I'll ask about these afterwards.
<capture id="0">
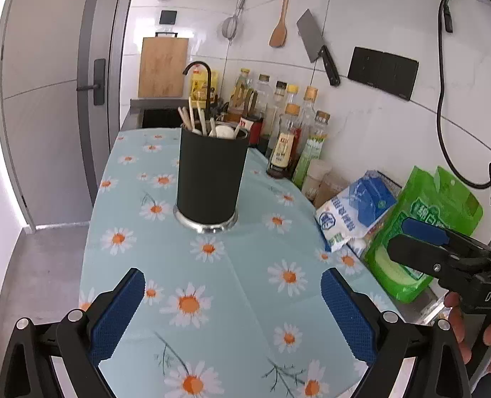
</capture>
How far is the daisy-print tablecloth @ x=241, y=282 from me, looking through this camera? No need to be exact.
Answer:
298 millimetres from the camera.
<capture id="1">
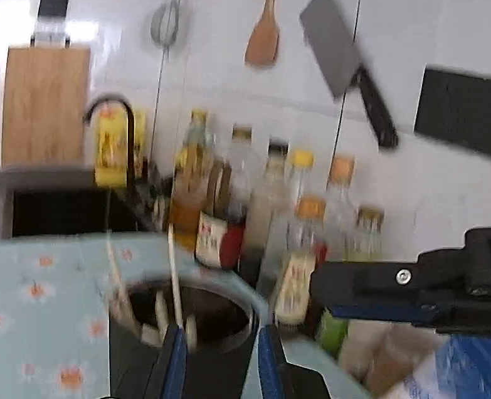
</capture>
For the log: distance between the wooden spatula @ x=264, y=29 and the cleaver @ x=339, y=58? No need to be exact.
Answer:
~221 millimetres
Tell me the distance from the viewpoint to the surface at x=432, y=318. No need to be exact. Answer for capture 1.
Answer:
Approximately 171 millimetres.
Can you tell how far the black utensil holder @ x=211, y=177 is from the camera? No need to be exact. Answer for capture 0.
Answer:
About 320 millimetres from the camera.
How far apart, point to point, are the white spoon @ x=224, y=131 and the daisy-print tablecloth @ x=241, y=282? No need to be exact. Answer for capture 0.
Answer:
My estimate is 221 millimetres.
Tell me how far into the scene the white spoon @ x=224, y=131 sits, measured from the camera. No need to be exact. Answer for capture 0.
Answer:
About 319 millimetres.
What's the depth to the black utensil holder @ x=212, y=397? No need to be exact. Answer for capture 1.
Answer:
234 millimetres.
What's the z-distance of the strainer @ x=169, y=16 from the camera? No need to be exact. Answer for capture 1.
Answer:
I'd say 1021 millimetres.
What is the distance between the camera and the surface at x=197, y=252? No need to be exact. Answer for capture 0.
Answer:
I'd say 327 millimetres.
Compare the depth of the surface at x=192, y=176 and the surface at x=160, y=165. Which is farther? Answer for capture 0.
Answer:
The surface at x=160, y=165 lies farther out.
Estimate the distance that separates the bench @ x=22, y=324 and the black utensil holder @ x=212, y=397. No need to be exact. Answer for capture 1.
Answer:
Best guess: 339 millimetres.
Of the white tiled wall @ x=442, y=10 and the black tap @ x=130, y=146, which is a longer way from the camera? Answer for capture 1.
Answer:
I'd go with the black tap.
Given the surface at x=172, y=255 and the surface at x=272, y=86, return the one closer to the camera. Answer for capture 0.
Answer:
The surface at x=172, y=255 is nearer the lens.
